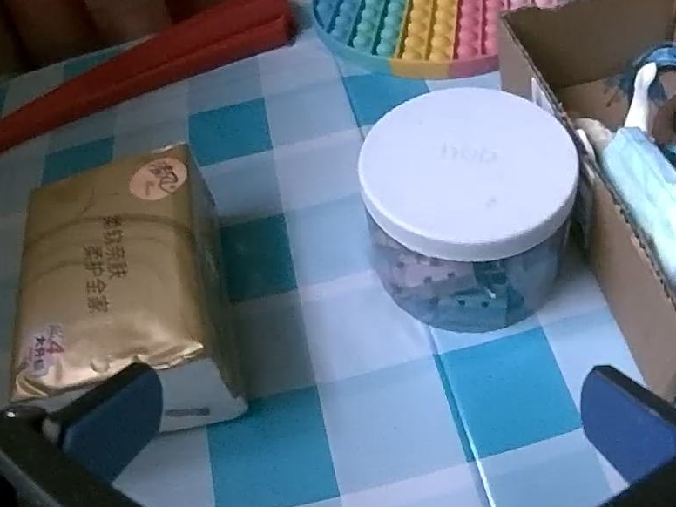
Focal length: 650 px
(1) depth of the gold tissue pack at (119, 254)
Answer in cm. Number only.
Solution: 27.2
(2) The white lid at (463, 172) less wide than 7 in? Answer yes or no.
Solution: Yes
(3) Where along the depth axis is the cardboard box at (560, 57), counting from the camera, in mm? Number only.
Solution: 380
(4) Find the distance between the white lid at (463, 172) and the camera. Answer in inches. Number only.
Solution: 10.7
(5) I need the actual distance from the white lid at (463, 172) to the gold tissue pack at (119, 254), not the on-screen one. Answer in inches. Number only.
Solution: 6.1
